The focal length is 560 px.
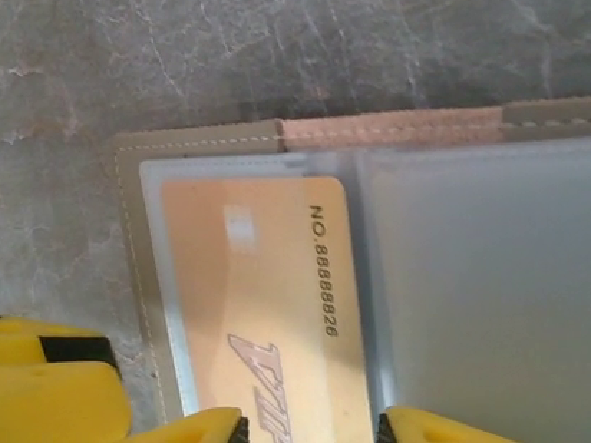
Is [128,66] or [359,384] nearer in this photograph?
[359,384]

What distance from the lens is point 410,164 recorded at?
0.286 ft

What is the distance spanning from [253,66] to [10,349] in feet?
0.28

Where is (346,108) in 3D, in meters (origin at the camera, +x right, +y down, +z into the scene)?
(0.009, -0.020, 0.101)

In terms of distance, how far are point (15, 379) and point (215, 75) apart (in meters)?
0.07

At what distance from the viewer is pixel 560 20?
0.244ft

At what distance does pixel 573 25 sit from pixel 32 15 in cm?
15.3

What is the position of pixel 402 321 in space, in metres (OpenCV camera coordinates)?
(0.018, 0.017, 0.093)

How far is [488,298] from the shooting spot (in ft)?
0.27

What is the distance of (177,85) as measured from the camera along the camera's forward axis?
5.16 inches

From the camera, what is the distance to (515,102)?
0.08 m

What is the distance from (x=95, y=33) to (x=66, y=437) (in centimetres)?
10.0

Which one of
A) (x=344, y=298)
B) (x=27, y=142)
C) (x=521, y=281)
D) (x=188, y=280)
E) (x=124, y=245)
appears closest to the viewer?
(x=521, y=281)

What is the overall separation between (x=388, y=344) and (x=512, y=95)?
1.78 inches

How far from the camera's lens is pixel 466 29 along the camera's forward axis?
0.273 ft

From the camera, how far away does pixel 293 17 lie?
0.341 feet

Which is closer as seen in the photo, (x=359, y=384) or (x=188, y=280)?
(x=359, y=384)

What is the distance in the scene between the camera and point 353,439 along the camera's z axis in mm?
107

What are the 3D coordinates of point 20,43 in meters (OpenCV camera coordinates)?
(-0.086, -0.056, 0.176)

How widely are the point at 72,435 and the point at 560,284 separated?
0.09m

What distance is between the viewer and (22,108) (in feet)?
0.61

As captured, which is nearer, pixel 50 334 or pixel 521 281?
pixel 521 281

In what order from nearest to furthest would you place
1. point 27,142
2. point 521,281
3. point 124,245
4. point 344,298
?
point 521,281 < point 344,298 < point 124,245 < point 27,142
